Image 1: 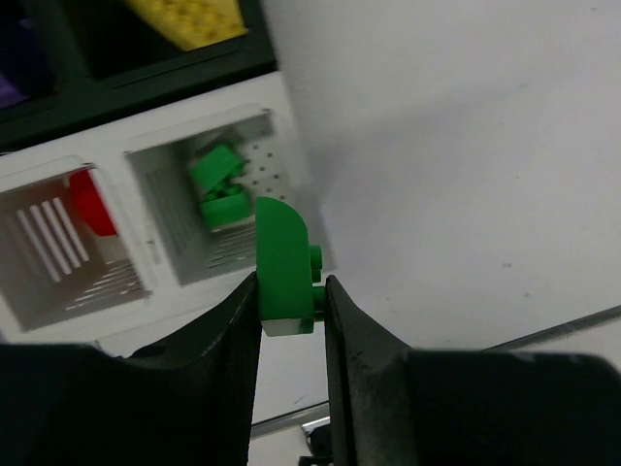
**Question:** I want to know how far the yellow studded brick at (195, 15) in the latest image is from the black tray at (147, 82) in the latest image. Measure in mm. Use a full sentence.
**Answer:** Measured point to point, the yellow studded brick at (195, 15) in the latest image and the black tray at (147, 82) in the latest image are 70 mm apart.

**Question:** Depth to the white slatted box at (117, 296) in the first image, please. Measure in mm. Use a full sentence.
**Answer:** The white slatted box at (117, 296) in the first image has a depth from the camera of 222 mm.

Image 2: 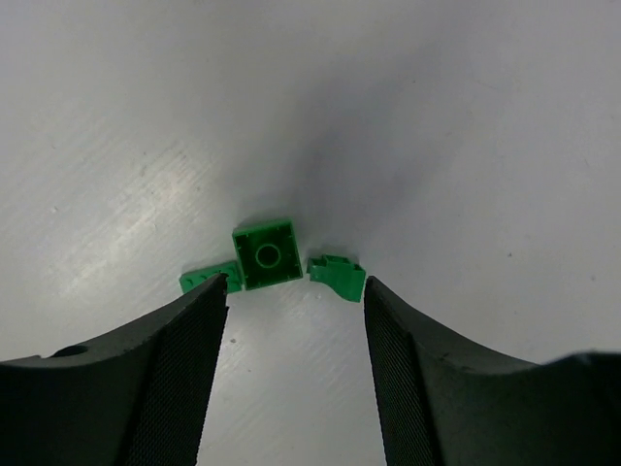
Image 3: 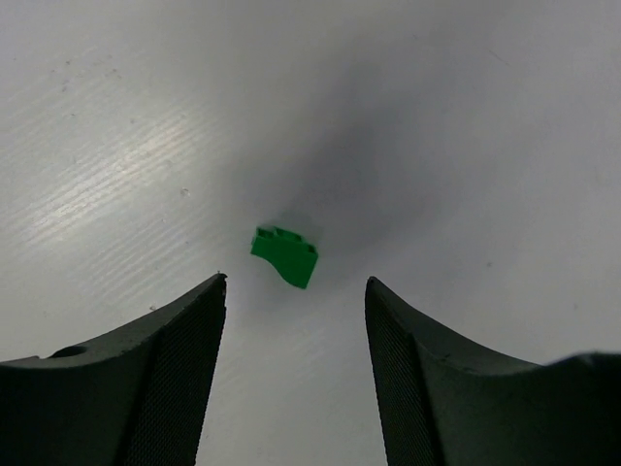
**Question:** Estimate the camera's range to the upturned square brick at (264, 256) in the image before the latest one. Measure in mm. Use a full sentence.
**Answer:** From where the picture was taken, the upturned square brick at (264, 256) in the image before the latest one is about 203 mm away.

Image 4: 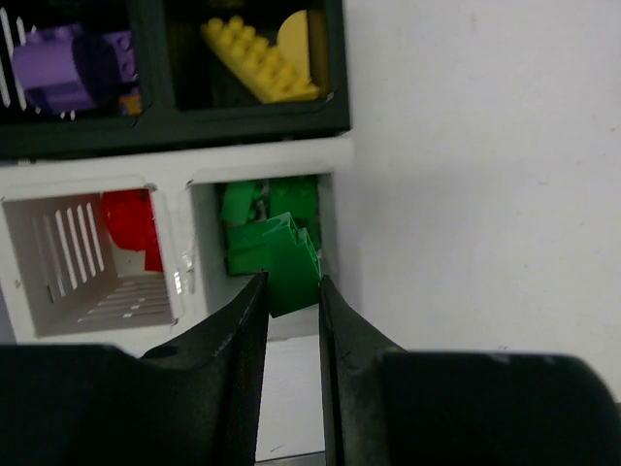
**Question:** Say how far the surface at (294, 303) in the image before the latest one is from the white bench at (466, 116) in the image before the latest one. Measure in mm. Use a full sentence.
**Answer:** The Euclidean distance from the surface at (294, 303) in the image before the latest one to the white bench at (466, 116) in the image before the latest one measures 129 mm.

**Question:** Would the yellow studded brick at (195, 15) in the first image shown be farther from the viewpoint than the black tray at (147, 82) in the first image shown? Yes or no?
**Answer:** yes

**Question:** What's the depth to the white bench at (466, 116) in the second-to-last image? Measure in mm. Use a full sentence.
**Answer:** The white bench at (466, 116) in the second-to-last image has a depth from the camera of 187 mm.

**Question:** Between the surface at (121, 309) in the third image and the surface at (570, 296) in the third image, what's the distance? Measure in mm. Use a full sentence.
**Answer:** The distance from the surface at (121, 309) in the third image to the surface at (570, 296) in the third image is 255 mm.

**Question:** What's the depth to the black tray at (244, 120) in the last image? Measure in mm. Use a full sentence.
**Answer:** The camera sees the black tray at (244, 120) in the last image at a depth of 188 mm.

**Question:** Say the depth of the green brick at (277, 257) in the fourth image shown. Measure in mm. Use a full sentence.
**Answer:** The distance between the lens and the green brick at (277, 257) in the fourth image shown is 136 mm.

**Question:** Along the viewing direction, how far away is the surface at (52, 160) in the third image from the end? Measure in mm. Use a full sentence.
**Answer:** Judging by eye, the surface at (52, 160) in the third image from the end is 195 mm from the camera.

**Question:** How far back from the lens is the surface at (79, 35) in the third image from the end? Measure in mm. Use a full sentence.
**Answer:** The camera sees the surface at (79, 35) in the third image from the end at a depth of 185 mm.

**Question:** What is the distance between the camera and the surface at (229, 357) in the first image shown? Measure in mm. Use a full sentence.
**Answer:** Measured from the camera, the surface at (229, 357) in the first image shown is 83 mm away.

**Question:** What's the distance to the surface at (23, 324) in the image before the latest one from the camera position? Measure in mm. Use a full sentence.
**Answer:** Seen from the camera, the surface at (23, 324) in the image before the latest one lies at a depth of 190 mm.

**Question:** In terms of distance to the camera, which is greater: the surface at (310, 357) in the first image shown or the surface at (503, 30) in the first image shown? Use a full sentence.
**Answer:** Of the surface at (310, 357) in the first image shown and the surface at (503, 30) in the first image shown, the one sitting further away is the surface at (310, 357) in the first image shown.

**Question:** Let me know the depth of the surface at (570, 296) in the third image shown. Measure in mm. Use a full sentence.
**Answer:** The distance from the camera to the surface at (570, 296) in the third image shown is 226 mm.

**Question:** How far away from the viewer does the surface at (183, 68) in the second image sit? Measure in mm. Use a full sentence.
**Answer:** In camera coordinates, the surface at (183, 68) in the second image has a depth of 194 mm.

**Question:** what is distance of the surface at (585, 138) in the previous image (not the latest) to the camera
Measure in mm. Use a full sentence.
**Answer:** Looking through the camera, the surface at (585, 138) in the previous image (not the latest) is about 198 mm away.

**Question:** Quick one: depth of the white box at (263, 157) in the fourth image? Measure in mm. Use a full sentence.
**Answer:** The white box at (263, 157) in the fourth image is at a depth of 192 mm.

